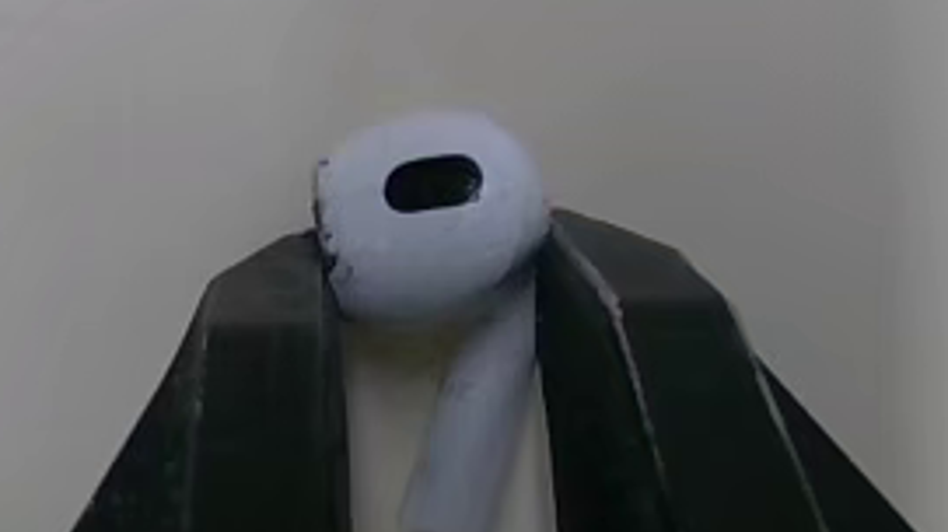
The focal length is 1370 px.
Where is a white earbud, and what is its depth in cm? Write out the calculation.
Pixel: (432, 197)
Opposite edges: (403, 121), (506, 481)
Span in pixels = sqrt((506 - 403)**2 + (481 - 121)**2) = 374 px
Physical span ~ 2.6 cm
Distance = focal length * physical span / span in pixels = 1370 * 2.6 / 374 = 9.5 cm
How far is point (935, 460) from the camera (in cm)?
10.1
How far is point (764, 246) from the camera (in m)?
0.102
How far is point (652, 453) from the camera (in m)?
0.069
